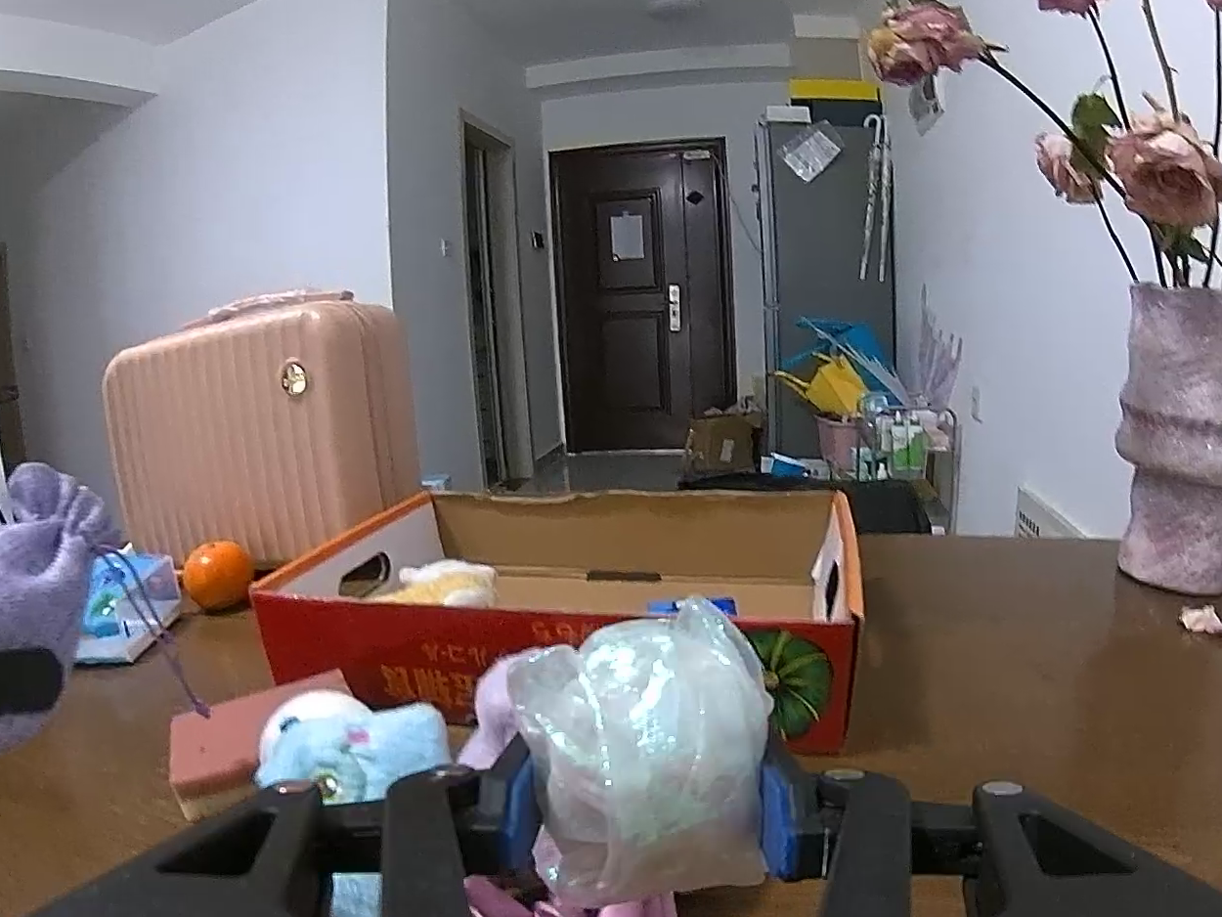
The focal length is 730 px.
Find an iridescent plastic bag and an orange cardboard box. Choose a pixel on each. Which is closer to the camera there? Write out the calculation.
Iridescent plastic bag: at (643, 725), depth ~ 11.5 cm
Orange cardboard box: at (584, 562), depth ~ 56.1 cm
Depths: 11.5 < 56.1
Answer: iridescent plastic bag
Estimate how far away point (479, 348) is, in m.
3.60
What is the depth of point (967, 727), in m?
0.34
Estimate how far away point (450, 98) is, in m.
2.85
